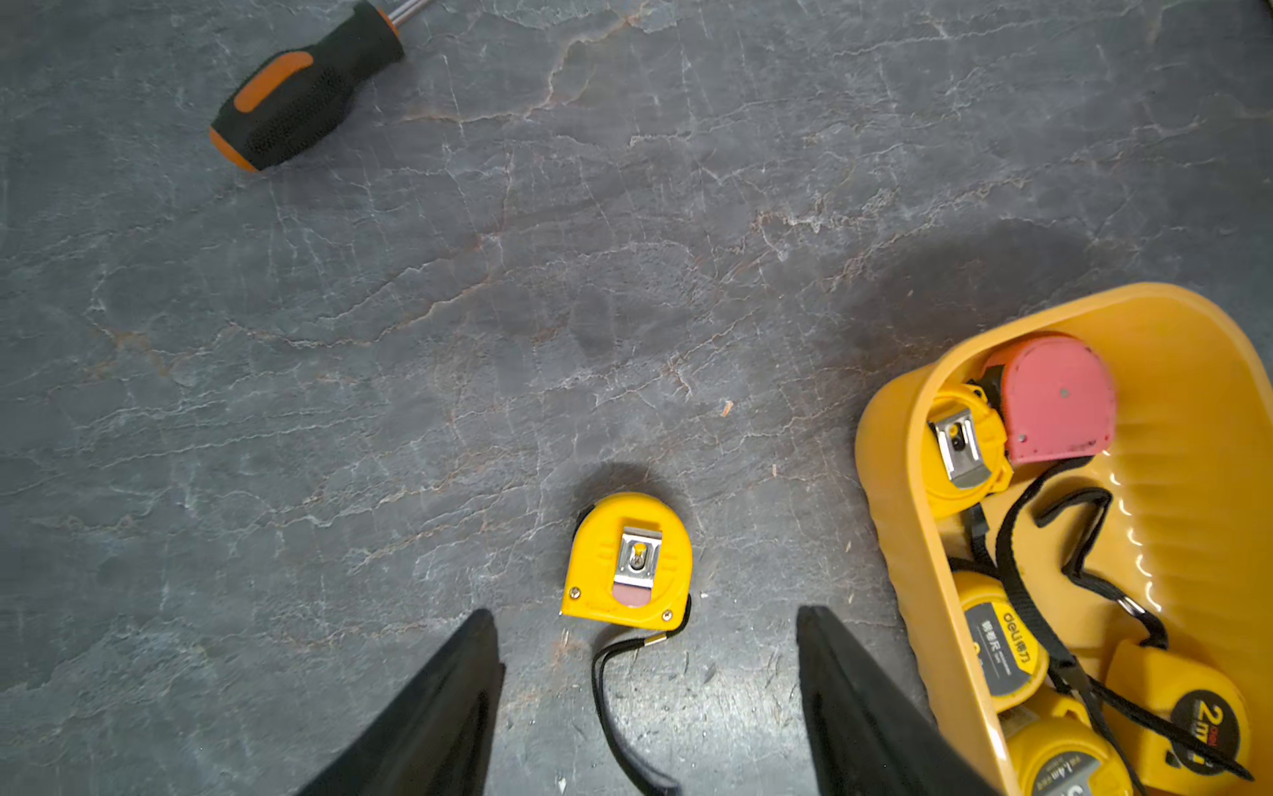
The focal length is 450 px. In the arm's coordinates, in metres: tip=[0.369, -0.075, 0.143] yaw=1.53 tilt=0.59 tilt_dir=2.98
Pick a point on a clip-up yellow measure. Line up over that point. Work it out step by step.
Clip-up yellow measure: pixel (630, 570)
Going straight down, the gripper lands at: (623, 535)
Error right in the image ≈ 0.004 m
Error up in the image ≈ -0.015 m
Image right, in the arm's axes = (cos(yaw), sin(yaw)) = (cos(1.53), sin(1.53)) = (0.041, 0.999)
Image up, in the arm's axes = (-sin(yaw), cos(yaw)) = (-0.999, 0.041)
Move = error right × image right + error up × image up = 0.004 × (0.041, 0.999) + (-0.015) × (-0.999, 0.041) = (0.015, 0.003) m
Target = tip + move = (0.369, -0.075) + (0.015, 0.003) = (0.384, -0.072) m
Length of the move = √(0.015² + 0.003²) = 0.015 m
Lined up already (within 0.02 m)? 0.015 < 0.02, so yes
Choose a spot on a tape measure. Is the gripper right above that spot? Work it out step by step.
Tape measure: pixel (1010, 653)
Going straight down, the gripper lands at: (623, 535)
Error right in the image ≈ 0.179 m
Error up in the image ≈ -0.053 m
Image right, in the arm's axes = (cos(yaw), sin(yaw)) = (cos(1.53), sin(1.53)) = (0.041, 0.999)
Image up, in the arm's axes = (-sin(yaw), cos(yaw)) = (-0.999, 0.041)
Move = error right × image right + error up × image up = 0.179 × (0.041, 0.999) + (-0.053) × (-0.999, 0.041) = (0.060, 0.177) m
Target = tip + move = (0.369, -0.075) + (0.060, 0.177) = (0.429, 0.102) m
Length of the move = √(0.060² + 0.177²) = 0.187 m
Lined up (within 0.02 m)? 0.187 ≥ 0.02, so no
